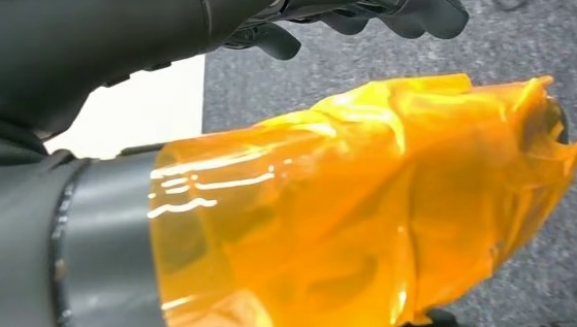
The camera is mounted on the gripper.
The camera sees the surface at (x=559, y=68) at a depth of 49.7 cm.
From the surface at (x=559, y=68) to the surface at (x=248, y=67) it is 66.5 cm.
Comparing the surface at (x=549, y=285) and the surface at (x=439, y=57), the smaller distance from the camera belongs to the surface at (x=549, y=285).
Compared with the surface at (x=411, y=56), the surface at (x=221, y=67) is farther from the lens by 41.7 cm.
Judging by eye, the surface at (x=248, y=67) is 100.7 cm from the camera.
